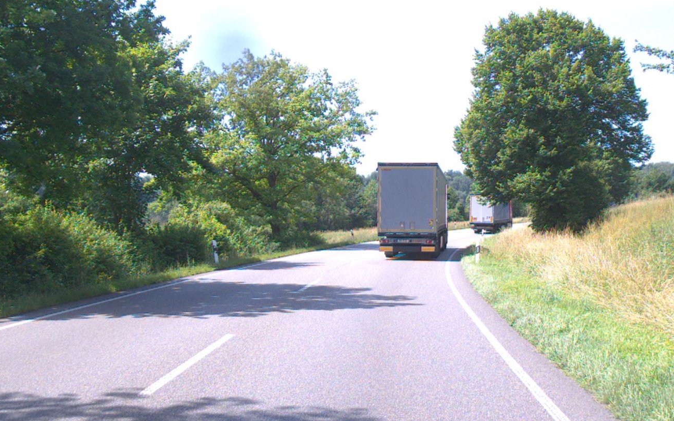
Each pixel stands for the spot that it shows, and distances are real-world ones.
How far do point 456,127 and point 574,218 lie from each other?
10466 millimetres

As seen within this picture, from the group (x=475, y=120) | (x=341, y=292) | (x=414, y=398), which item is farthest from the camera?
(x=475, y=120)

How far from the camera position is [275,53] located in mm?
51827

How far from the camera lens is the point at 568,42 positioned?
142 feet

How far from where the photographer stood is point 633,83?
42.8 m

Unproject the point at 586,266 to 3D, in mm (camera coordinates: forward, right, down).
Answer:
(19213, 5823, 1246)

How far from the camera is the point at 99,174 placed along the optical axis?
1129 inches

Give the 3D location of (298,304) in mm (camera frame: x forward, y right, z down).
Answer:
(16339, -740, 1743)

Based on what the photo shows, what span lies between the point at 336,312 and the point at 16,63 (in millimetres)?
7603

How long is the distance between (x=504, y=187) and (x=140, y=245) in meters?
23.1

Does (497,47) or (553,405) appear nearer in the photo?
(553,405)

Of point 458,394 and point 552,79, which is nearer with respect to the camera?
point 458,394

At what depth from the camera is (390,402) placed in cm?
731

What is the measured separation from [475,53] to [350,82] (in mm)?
9019

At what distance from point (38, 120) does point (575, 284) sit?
12491 millimetres

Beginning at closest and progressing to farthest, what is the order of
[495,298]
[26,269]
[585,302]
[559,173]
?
1. [585,302]
2. [495,298]
3. [26,269]
4. [559,173]

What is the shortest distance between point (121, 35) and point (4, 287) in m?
6.03

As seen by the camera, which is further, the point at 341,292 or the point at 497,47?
the point at 497,47

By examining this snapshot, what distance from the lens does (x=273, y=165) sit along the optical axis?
158 ft

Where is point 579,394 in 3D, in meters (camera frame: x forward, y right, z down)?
(7.62, 2.25, 1.62)

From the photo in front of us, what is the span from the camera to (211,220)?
42.9 metres

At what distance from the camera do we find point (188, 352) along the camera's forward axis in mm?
10319

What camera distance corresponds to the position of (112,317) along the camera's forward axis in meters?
14.2
